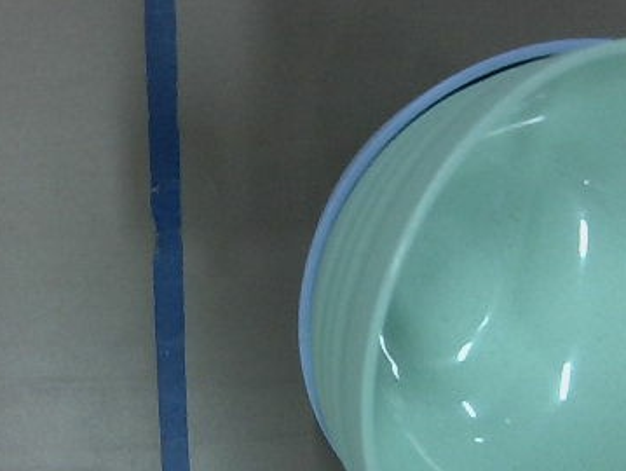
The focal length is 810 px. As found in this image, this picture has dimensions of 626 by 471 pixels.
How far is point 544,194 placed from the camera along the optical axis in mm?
274

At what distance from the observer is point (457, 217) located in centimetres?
27.3

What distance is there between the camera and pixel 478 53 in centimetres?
27.7

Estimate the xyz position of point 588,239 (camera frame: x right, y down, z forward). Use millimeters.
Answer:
(94, 2, 277)

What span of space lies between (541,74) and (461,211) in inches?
3.55

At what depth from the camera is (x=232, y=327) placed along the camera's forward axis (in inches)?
11.26

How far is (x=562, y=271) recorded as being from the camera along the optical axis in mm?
284

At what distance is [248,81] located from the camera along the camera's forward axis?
0.267m

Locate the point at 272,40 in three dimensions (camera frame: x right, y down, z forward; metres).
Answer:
(-0.013, -0.063, 0.265)

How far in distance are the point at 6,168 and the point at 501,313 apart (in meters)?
0.176

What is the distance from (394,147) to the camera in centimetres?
20.7

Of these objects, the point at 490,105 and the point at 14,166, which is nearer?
the point at 490,105

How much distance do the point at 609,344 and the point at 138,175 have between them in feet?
0.556

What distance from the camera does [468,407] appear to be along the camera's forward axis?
28.2 cm

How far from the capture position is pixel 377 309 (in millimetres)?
173

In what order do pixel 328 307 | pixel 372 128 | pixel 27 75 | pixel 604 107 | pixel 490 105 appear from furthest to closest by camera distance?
1. pixel 372 128
2. pixel 27 75
3. pixel 604 107
4. pixel 328 307
5. pixel 490 105

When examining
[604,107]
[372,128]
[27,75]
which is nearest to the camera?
[604,107]

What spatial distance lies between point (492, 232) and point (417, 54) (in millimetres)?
66

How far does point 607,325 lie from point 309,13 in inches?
5.74

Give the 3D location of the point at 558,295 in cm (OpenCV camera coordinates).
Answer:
(8.7, 2.1, 28.6)

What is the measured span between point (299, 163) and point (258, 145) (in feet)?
0.049

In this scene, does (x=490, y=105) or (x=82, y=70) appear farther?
(x=82, y=70)
